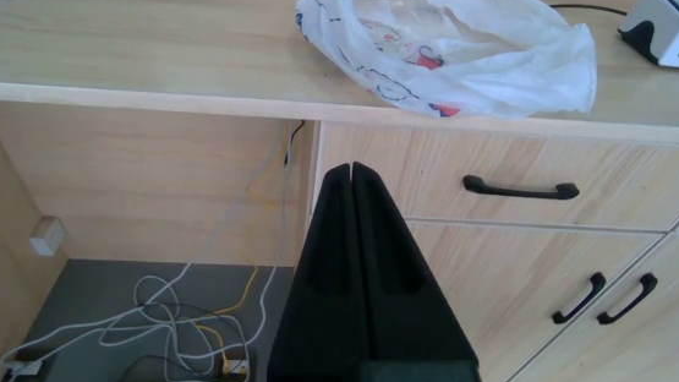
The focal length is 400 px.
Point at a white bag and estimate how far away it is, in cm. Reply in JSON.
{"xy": [436, 32], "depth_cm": 49.2}
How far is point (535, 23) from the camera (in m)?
0.43
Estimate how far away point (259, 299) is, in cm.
119.1
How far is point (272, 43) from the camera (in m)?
0.44
